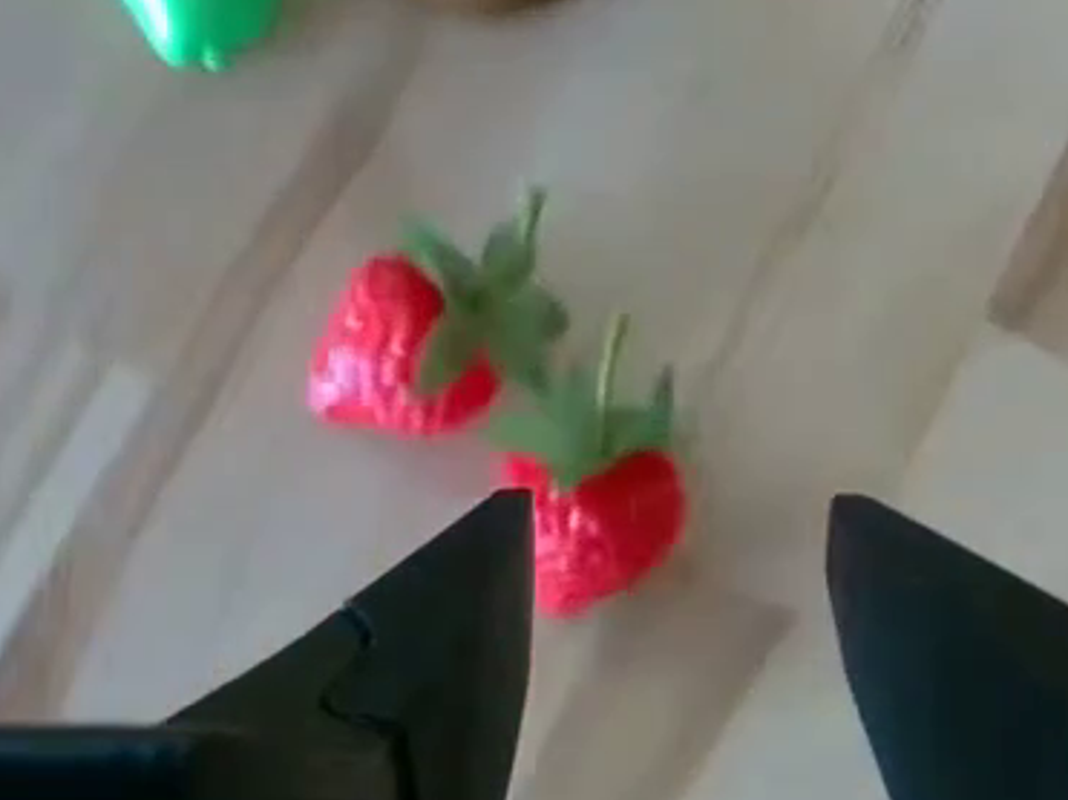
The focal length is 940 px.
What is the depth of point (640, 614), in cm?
17.5
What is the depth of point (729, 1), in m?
0.186
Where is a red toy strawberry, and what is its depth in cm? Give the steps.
Location: (444, 323)
Endpoints: (312, 360), (547, 295)
Size in pixels = sqrt((547 - 312)^2 + (360 - 295)^2) = 244 px
Physical size: about 4.1 cm
Depth = focal length * physical size / size in pixels = 940 * 4.1 / 244 = 15.8 cm
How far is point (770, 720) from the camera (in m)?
0.175
